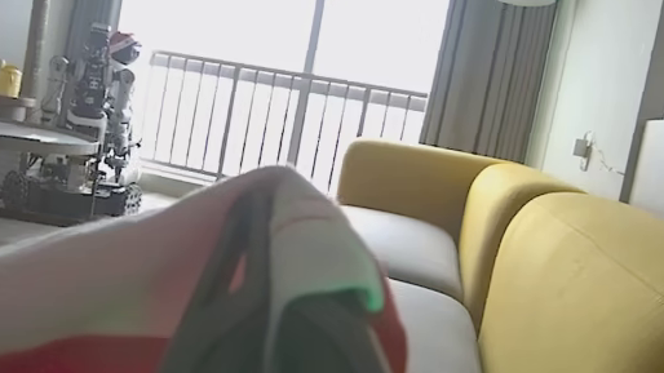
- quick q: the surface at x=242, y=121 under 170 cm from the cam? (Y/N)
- N
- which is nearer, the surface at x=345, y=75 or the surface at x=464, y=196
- Between the surface at x=345, y=75 and the surface at x=464, y=196, the lens is nearest to the surface at x=464, y=196.
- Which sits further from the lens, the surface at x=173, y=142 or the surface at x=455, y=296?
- Looking at the surface at x=455, y=296 and the surface at x=173, y=142, the one further back is the surface at x=173, y=142.
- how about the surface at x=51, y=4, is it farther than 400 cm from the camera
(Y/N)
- N
